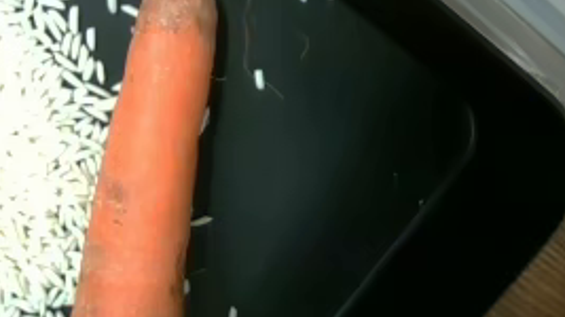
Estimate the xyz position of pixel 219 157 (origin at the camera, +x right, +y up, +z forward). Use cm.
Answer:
(-1.7, 0.0, 18.8)

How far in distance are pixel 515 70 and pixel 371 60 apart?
0.151 feet

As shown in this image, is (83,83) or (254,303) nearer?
(83,83)

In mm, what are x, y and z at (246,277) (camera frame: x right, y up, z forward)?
(-10, -35, 201)

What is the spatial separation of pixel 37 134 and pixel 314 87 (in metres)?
0.072

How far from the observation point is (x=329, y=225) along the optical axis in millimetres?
199

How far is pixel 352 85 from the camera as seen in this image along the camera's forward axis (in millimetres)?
186

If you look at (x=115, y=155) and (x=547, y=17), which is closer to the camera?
(x=547, y=17)

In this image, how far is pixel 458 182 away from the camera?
196 millimetres

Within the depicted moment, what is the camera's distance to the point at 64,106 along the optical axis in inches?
7.02

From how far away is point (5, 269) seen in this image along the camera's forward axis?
0.623ft

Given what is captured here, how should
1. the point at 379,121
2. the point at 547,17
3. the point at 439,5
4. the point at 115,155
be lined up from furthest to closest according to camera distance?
the point at 379,121 > the point at 115,155 > the point at 439,5 > the point at 547,17

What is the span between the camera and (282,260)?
7.90 inches

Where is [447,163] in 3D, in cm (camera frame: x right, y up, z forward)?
(4.8, -0.2, 19.6)

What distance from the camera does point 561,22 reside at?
81 mm

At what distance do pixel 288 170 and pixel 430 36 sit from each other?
0.053 metres

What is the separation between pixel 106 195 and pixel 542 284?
5.52 inches

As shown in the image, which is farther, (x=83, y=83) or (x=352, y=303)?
(x=352, y=303)

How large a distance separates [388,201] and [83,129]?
0.282 feet

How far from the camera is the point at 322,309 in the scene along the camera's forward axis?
20.8 cm

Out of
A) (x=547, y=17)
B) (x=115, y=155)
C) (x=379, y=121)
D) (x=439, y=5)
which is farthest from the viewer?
(x=379, y=121)

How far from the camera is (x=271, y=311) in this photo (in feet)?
0.675

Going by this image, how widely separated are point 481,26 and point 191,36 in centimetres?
6.6
